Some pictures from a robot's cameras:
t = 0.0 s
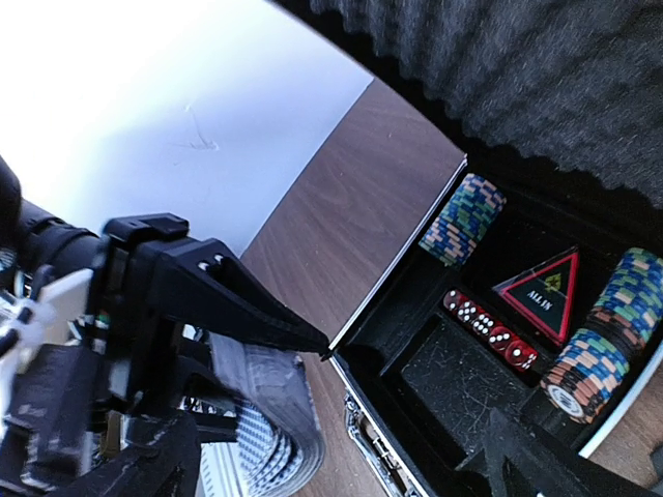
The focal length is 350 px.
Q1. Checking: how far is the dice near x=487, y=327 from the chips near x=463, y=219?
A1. 7.8 cm.

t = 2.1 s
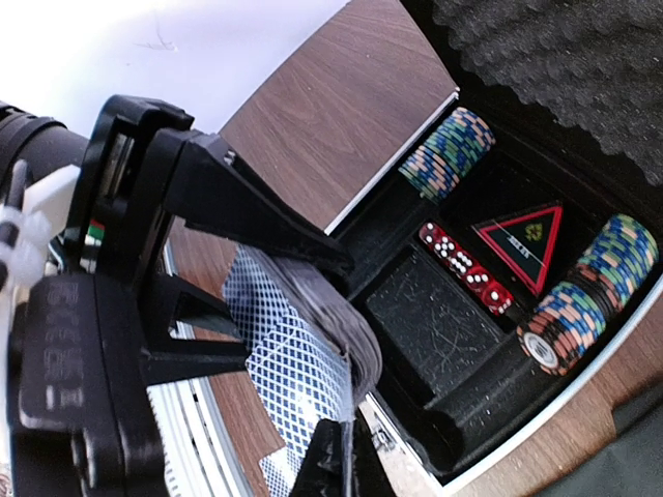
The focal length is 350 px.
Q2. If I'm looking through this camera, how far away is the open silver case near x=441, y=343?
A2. 22.6 cm.

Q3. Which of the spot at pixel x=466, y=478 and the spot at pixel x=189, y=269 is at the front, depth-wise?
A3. The spot at pixel x=466, y=478.

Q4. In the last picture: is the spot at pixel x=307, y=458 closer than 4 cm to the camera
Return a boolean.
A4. False

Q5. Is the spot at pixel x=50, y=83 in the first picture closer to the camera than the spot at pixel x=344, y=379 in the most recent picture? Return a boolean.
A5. False

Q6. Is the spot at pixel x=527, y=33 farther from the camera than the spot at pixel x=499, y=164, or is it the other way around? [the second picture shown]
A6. The spot at pixel x=499, y=164.

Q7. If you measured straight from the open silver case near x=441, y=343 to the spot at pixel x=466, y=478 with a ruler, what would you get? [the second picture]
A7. 9.3 cm.

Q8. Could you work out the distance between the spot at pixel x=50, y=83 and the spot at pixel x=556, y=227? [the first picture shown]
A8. 69.0 cm.

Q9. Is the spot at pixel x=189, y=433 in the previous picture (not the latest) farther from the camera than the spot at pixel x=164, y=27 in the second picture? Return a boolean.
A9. False

